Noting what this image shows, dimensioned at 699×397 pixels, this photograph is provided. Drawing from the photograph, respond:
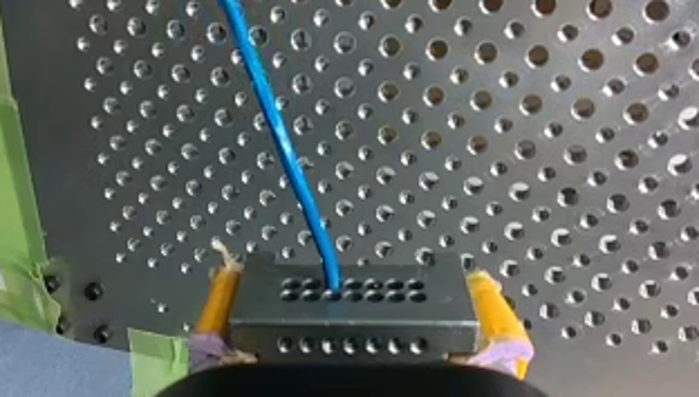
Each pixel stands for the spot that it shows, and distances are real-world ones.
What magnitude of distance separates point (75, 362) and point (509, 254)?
0.37 metres

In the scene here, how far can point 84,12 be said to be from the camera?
31.5 cm

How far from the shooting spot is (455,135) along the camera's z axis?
0.961ft

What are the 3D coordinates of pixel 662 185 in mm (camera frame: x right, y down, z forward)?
(128, -6, 279)

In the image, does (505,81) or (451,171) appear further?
(451,171)

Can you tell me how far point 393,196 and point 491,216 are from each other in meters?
0.05

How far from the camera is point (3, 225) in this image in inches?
15.37

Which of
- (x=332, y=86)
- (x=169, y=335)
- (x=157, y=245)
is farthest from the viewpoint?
(x=169, y=335)

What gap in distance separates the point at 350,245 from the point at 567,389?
0.13 m

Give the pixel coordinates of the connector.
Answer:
[357, 326]

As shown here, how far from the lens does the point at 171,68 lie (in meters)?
0.32

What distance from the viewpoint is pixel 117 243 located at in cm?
37.3

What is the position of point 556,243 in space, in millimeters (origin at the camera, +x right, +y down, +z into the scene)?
(93, 20, 303)

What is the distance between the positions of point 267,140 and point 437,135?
0.08 metres

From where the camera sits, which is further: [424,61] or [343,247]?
[343,247]

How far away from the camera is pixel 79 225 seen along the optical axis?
0.38 metres

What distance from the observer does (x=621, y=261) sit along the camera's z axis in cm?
29.8

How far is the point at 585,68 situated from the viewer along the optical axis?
26.7 cm
